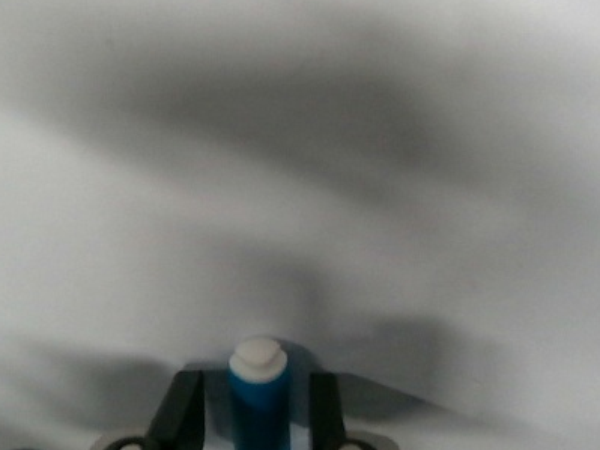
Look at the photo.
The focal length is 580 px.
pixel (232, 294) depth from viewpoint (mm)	156
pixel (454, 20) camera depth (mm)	130
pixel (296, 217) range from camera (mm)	148
